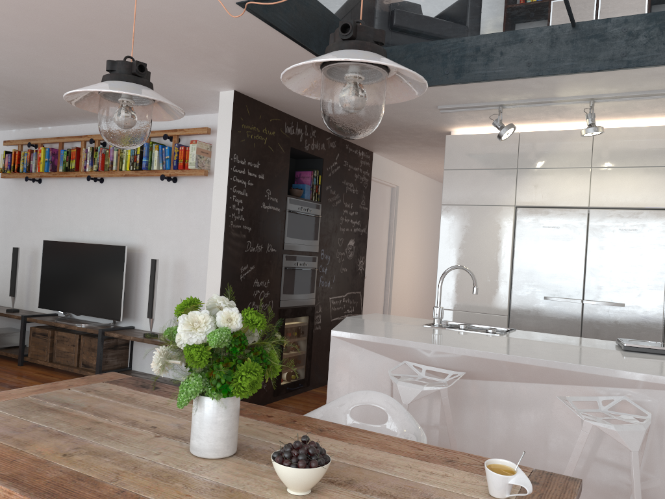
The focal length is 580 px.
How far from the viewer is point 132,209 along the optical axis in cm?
560

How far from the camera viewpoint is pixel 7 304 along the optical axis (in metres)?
6.52

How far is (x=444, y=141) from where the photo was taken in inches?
224

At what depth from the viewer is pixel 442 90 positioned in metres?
4.01

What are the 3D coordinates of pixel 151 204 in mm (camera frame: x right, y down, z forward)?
(-1720, -429, 5478)

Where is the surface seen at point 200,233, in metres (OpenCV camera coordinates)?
(-1.19, -0.14, 5.16)

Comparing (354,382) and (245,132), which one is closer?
(354,382)

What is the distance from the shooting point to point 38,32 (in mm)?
3405

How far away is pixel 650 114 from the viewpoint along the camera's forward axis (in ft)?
13.9

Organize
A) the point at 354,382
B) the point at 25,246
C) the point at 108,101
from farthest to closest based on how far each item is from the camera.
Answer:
1. the point at 25,246
2. the point at 354,382
3. the point at 108,101

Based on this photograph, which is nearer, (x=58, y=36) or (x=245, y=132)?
(x=58, y=36)

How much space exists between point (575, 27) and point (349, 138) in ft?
8.76

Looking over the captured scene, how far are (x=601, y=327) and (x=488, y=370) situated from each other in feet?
6.32

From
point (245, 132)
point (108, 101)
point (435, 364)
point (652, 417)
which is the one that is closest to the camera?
point (108, 101)

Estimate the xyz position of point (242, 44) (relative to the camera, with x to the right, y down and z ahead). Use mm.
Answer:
(-527, -1199, 3371)

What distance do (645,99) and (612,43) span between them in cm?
63

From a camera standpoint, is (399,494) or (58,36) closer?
(399,494)

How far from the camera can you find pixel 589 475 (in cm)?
273

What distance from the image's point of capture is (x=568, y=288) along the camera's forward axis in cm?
456

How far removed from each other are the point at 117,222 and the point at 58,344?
1309mm

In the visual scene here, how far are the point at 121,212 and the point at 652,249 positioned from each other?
4692 mm

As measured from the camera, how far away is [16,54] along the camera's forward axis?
12.6 ft

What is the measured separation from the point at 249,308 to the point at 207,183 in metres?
3.72
